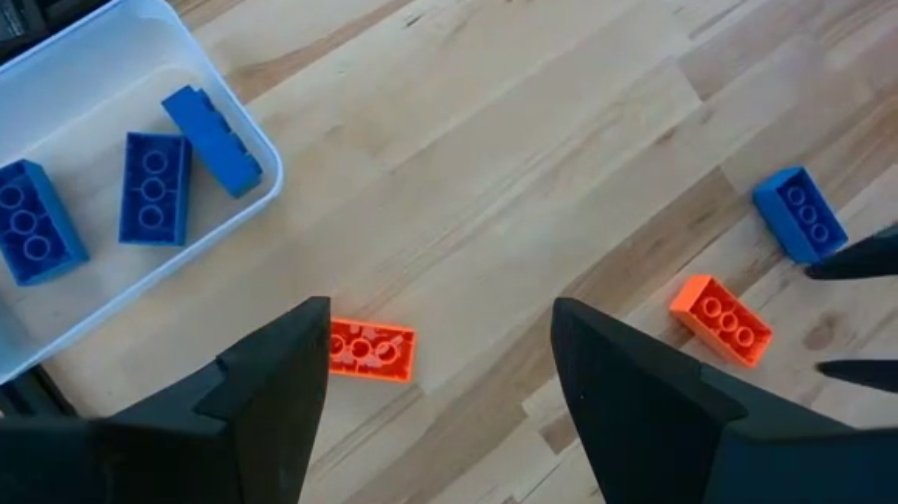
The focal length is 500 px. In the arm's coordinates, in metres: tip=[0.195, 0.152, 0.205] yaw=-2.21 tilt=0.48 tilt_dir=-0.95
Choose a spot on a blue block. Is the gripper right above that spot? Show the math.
Blue block: pixel (14, 193)
Spot straight below the gripper: (370, 299)
Error right in the picture ~ -0.203 m
Error up in the picture ~ 0.061 m
Picture right, in the arm's axes = (cos(yaw), sin(yaw)) = (cos(-2.21), sin(-2.21)) = (-0.597, -0.803)
Picture up, in the arm's axes = (-sin(yaw), cos(yaw)) = (0.803, -0.597)
Move = error right * picture right + error up * picture up = -0.203 * (-0.597, -0.803) + 0.061 * (0.803, -0.597) = (0.170, 0.127) m
New position = tip + move = (0.195, 0.152) + (0.170, 0.127) = (0.365, 0.279) m
Distance to move = sqrt(0.170**2 + 0.127**2) = 0.212 m
Lined up (within 0.02 m)? 0.212 >= 0.02, so no
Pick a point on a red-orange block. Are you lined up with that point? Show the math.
Red-orange block: pixel (373, 348)
Spot straight below the gripper: (370, 299)
Error right in the picture ~ 0.000 m
Error up in the picture ~ -0.029 m
Picture right, in the arm's axes = (cos(yaw), sin(yaw)) = (cos(-2.21), sin(-2.21)) = (-0.597, -0.803)
Picture up, in the arm's axes = (-sin(yaw), cos(yaw)) = (0.803, -0.597)
Move = error right * picture right + error up * picture up = 0.000 * (-0.597, -0.803) + (-0.029) * (0.803, -0.597) = (-0.023, 0.017) m
New position = tip + move = (0.195, 0.152) + (-0.023, 0.017) = (0.172, 0.169) m
Distance to move = sqrt((-0.023)**2 + 0.017**2) = 0.029 m
Lined up (within 0.02 m)? 0.029 >= 0.02, so no
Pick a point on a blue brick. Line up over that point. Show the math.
Blue brick: pixel (158, 152)
Spot straight below the gripper: (370, 299)
Error right in the picture ~ -0.125 m
Error up in the picture ~ 0.086 m
Picture right, in the arm's axes = (cos(yaw), sin(yaw)) = (cos(-2.21), sin(-2.21)) = (-0.597, -0.803)
Picture up, in the arm's axes = (-sin(yaw), cos(yaw)) = (0.803, -0.597)
Move = error right * picture right + error up * picture up = -0.125 * (-0.597, -0.803) + 0.086 * (0.803, -0.597) = (0.144, 0.049) m
New position = tip + move = (0.195, 0.152) + (0.144, 0.049) = (0.339, 0.201) m
Distance to move = sqrt(0.144**2 + 0.049**2) = 0.152 m
Lined up before moving (within 0.02 m)? 0.152 >= 0.02, so no
